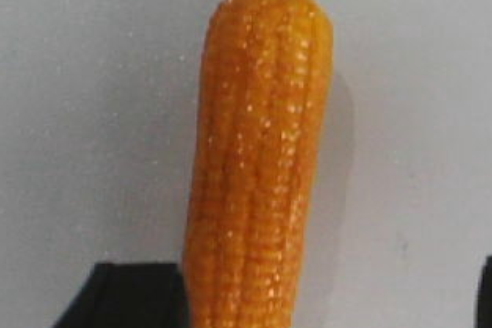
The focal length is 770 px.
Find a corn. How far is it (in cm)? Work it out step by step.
Pixel: (266, 55)
Edge pixels: (192, 184), (308, 194)
Apparent size = sqrt((308 - 192)^2 + (194 - 184)^2) = 116 px
Actual size ≈ 3.8 cm
Distance = focal length * actual size / apparent size = 770 * 3.8 / 116 = 25.2 cm
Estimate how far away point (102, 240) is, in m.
0.279
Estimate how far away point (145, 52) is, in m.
0.290
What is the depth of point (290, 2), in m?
0.252
